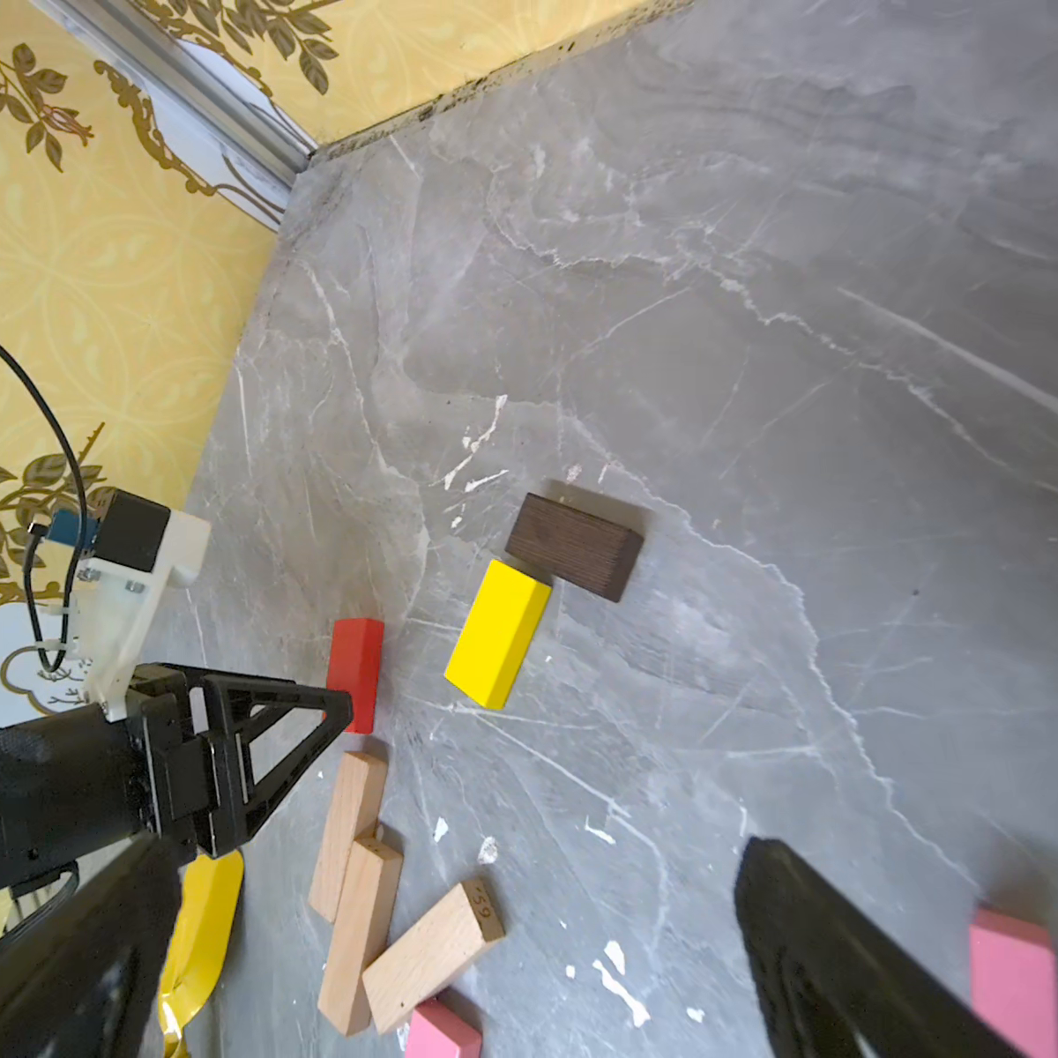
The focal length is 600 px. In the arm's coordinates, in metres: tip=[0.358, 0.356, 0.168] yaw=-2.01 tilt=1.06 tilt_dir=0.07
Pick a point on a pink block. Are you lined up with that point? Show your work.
Pink block: at (1017, 982)
Spot straight below the gripper: (748, 841)
Gap right in the picture ~ 0.063 m
Gap up in the picture ~ -0.026 m
Picture right, in the arm's axes = (cos(yaw), sin(yaw)) = (cos(-2.01), sin(-2.01)) = (-0.425, -0.905)
Picture up, in the arm's axes = (-sin(yaw), cos(yaw)) = (0.905, -0.425)
Move = gap right * picture right + gap up * picture up = 0.063 * (-0.425, -0.905) + (-0.026) * (0.905, -0.425) = (-0.050, -0.046) m
New position = tip + move = (0.358, 0.356) + (-0.050, -0.046) = (0.308, 0.310) m
Distance to move = sqrt((-0.050)**2 + (-0.046)**2) = 0.068 m
Lined up (within 0.02 m)? 0.068 >= 0.02, so no
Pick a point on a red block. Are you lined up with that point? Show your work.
Red block: at (358, 637)
Spot straight below the gripper: (748, 841)
Gap right in the picture ~ -0.187 m
Gap up in the picture ~ 0.091 m
Picture right, in the arm's axes = (cos(yaw), sin(yaw)) = (cos(-2.01), sin(-2.01)) = (-0.425, -0.905)
Picture up, in the arm's axes = (-sin(yaw), cos(yaw)) = (0.905, -0.425)
Move = gap right * picture right + gap up * picture up = -0.187 * (-0.425, -0.905) + 0.091 * (0.905, -0.425) = (0.162, 0.131) m
New position = tip + move = (0.358, 0.356) + (0.162, 0.131) = (0.520, 0.487) m
Distance to move = sqrt(0.162**2 + 0.131**2) = 0.208 m
Lined up (within 0.02 m)? 0.208 >= 0.02, so no
